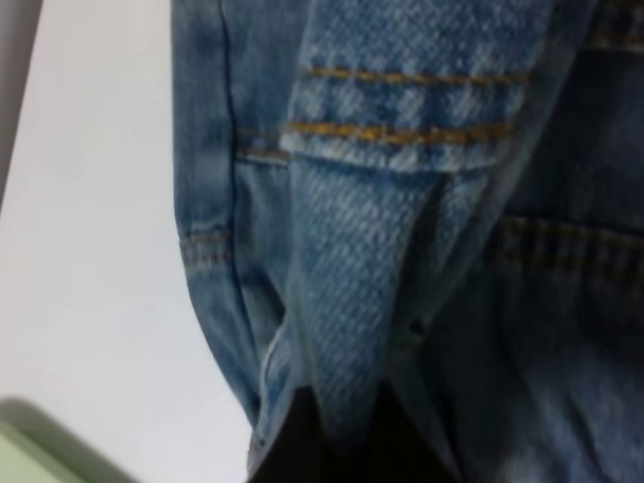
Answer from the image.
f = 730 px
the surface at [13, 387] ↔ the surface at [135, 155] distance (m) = 0.106
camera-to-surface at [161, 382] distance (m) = 0.216
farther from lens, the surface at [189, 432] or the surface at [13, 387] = surface at [13, 387]
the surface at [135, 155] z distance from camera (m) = 0.220
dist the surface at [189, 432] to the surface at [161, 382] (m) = 0.018
